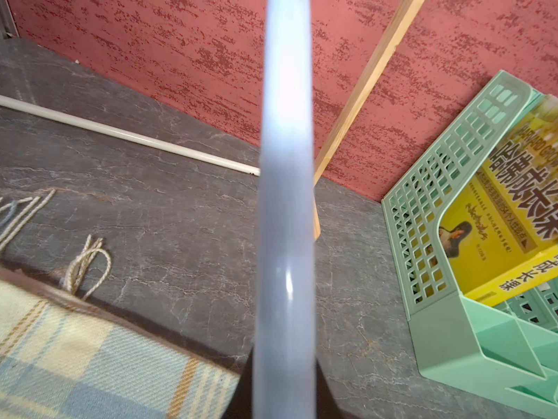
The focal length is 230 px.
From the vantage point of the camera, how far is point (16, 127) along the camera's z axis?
323mm

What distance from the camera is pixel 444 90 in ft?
1.295

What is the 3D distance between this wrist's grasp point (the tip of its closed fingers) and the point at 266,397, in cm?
4.7

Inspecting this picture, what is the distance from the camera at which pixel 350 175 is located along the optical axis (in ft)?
1.742

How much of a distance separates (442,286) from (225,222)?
30.9 centimetres

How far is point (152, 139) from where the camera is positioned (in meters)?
0.369

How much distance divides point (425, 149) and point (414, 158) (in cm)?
2.3

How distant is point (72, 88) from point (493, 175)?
68.9 cm

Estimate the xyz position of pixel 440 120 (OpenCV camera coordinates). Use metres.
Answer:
(0.293, -0.151, 0.424)

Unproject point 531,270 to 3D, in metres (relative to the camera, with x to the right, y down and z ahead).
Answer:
(0.273, 0.061, 0.256)

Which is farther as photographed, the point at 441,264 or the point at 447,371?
the point at 441,264

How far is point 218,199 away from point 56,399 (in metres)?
0.253

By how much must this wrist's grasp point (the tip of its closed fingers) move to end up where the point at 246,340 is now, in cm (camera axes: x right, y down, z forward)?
(-3.7, 8.4, 16.2)

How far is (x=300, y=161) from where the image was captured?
2.16 inches

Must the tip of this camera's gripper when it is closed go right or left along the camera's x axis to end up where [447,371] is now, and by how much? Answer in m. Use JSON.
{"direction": "right", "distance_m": 0.199}

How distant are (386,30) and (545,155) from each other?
0.749 ft

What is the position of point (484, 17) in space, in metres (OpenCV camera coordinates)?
(0.292, -0.254, 0.329)

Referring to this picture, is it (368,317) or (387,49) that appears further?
(368,317)

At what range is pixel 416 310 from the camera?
339 millimetres

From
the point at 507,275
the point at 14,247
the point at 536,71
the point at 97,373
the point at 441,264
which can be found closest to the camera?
the point at 97,373

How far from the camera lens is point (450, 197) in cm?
35.2

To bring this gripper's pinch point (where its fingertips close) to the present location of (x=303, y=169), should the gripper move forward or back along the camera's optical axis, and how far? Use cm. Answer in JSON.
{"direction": "back", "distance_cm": 4.1}

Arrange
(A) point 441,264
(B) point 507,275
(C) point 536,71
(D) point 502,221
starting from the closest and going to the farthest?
(B) point 507,275 < (D) point 502,221 < (A) point 441,264 < (C) point 536,71

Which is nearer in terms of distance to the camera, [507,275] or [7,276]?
[7,276]

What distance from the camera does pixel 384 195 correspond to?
54.6 cm

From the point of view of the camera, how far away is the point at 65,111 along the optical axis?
37.3 cm

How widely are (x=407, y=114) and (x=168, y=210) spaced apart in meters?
0.436
